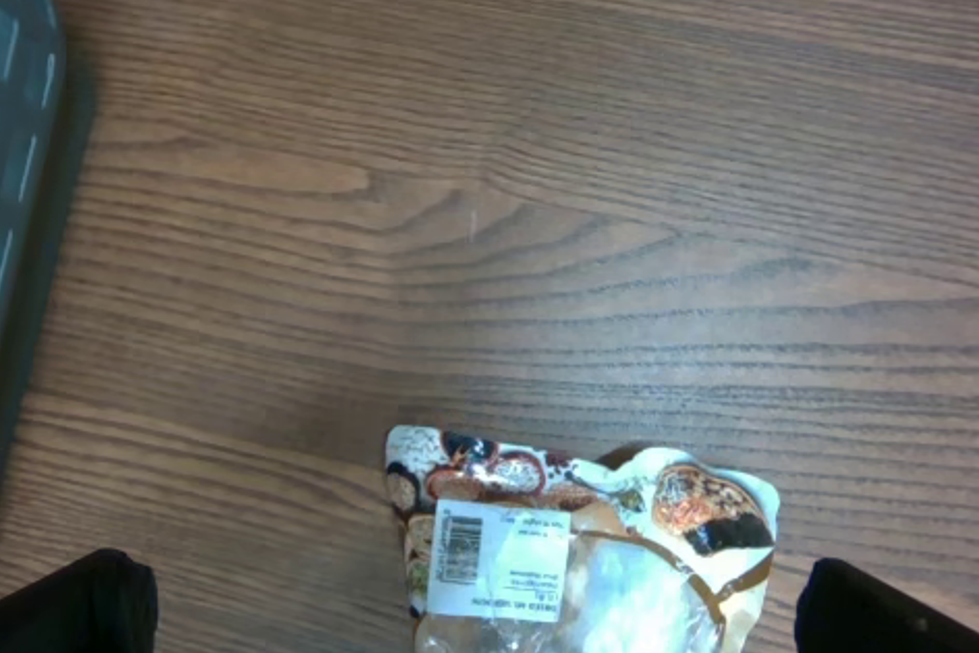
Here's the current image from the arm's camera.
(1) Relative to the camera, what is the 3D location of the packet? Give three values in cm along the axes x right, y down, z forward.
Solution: (4.3, 7.9, 24.8)
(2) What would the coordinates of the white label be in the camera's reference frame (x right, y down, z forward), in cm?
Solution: (1.0, 6.9, 24.2)
